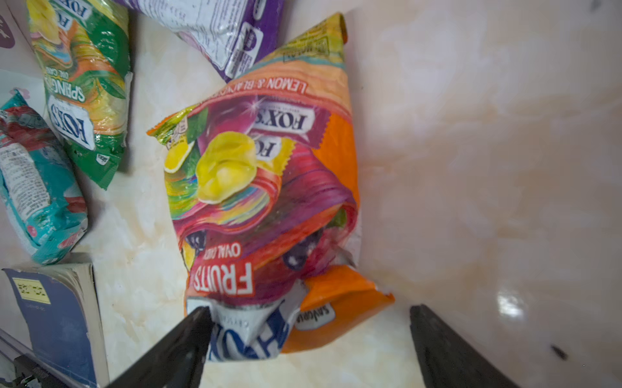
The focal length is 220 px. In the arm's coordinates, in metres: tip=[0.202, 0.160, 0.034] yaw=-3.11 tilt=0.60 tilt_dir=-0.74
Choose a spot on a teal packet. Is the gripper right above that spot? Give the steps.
Teal packet: at (61, 208)
Where the gripper would land: (306, 319)
Gap right in the image: about -0.251 m
Gap up in the image: about 0.034 m
Image right, in the arm's axes = (cos(yaw), sin(yaw)) = (cos(-3.11), sin(-3.11)) = (-1.000, -0.032)
Image up, in the arm's axes = (-sin(yaw), cos(yaw)) = (0.032, -1.000)
Move = gap right * image right + gap up * image up = -0.251 * (-1.000, -0.032) + 0.034 * (0.032, -1.000) = (0.252, -0.026) m
Goal = tip + move = (0.202, 0.160) + (0.252, -0.026) = (0.454, 0.134) m
Length of the move = sqrt(0.252^2 + (-0.026)^2) = 0.253 m
Lined up (within 0.02 m)? 0.253 >= 0.02, so no
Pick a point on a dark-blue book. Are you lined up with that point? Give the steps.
Dark-blue book: at (55, 290)
Where the gripper would land: (306, 319)
Gap right in the image: about -0.315 m
Gap up in the image: about -0.056 m, ignoring height (the point only appears above the landing spot because of the viewpoint)
Image right, in the arm's axes = (cos(yaw), sin(yaw)) = (cos(-3.11), sin(-3.11)) = (-1.000, -0.032)
Image up, in the arm's axes = (-sin(yaw), cos(yaw)) = (0.032, -1.000)
Move = gap right * image right + gap up * image up = -0.315 * (-1.000, -0.032) + (-0.056) * (0.032, -1.000) = (0.313, 0.066) m
Goal = tip + move = (0.202, 0.160) + (0.313, 0.066) = (0.515, 0.226) m
Length of the move = sqrt(0.313^2 + 0.066^2) = 0.320 m
Lined up (within 0.02 m)? 0.320 >= 0.02, so no
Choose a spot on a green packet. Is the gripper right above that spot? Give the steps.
Green packet: at (78, 30)
Where the gripper would land: (306, 319)
Gap right in the image: about -0.176 m
Gap up in the image: about 0.157 m
Image right, in the arm's axes = (cos(yaw), sin(yaw)) = (cos(-3.11), sin(-3.11)) = (-1.000, -0.032)
Image up, in the arm's axes = (-sin(yaw), cos(yaw)) = (0.032, -1.000)
Move = gap right * image right + gap up * image up = -0.176 * (-1.000, -0.032) + 0.157 * (0.032, -1.000) = (0.181, -0.151) m
Goal = tip + move = (0.202, 0.160) + (0.181, -0.151) = (0.383, 0.009) m
Length of the move = sqrt(0.181^2 + (-0.151)^2) = 0.236 m
Lined up (within 0.02 m)? 0.236 >= 0.02, so no
